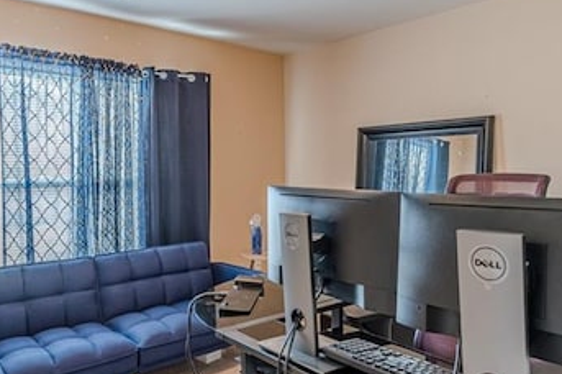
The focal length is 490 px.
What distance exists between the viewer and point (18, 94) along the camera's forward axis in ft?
10.3

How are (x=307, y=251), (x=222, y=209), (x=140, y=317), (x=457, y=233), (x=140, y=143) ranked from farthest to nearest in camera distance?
(x=222, y=209), (x=140, y=143), (x=140, y=317), (x=307, y=251), (x=457, y=233)

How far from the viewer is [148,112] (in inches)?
146

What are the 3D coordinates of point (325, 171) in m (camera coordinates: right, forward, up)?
(0.41, 4.56, 0.15)

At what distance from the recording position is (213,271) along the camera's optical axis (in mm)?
3689

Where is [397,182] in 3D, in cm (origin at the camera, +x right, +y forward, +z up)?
(92, 392, 4)

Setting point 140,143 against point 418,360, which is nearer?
point 418,360

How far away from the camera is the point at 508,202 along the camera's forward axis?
104 centimetres

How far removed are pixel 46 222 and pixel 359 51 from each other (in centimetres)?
286

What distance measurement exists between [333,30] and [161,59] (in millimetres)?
1453

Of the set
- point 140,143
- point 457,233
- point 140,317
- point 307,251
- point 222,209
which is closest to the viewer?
point 457,233

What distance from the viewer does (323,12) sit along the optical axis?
11.8 feet

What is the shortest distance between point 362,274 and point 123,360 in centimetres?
185

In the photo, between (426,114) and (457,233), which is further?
(426,114)

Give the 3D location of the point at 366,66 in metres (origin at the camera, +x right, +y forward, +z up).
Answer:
(0.74, 4.21, 1.05)

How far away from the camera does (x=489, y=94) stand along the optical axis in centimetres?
342

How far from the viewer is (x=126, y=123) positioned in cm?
359

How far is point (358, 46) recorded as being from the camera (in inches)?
168

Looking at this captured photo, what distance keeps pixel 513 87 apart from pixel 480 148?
453 mm

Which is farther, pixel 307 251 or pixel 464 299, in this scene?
pixel 307 251

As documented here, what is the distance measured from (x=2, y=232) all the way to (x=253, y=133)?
2.28 metres

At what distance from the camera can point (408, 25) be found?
12.7 ft

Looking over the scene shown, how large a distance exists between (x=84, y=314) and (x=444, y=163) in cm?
269
